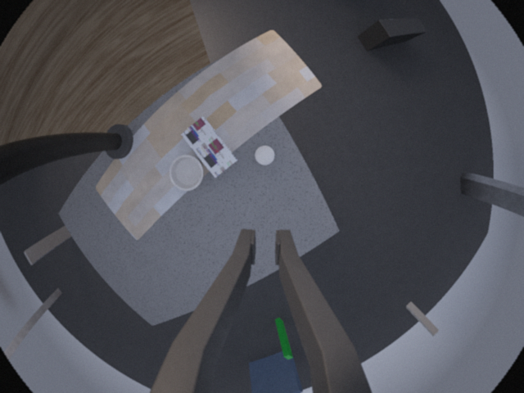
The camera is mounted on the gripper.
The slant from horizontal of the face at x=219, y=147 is 1°.
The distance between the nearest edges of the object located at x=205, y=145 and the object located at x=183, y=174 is 0.3 inches.
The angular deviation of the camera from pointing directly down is 16°.
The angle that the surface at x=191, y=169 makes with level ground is 0°.
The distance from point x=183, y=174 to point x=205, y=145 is 3.7 inches.
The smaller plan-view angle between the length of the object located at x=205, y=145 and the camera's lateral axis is 53°.
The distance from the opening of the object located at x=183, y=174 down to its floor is 0.8 inches.
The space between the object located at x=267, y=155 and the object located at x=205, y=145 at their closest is 1.6 inches.
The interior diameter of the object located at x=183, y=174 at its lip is 2.8 inches.
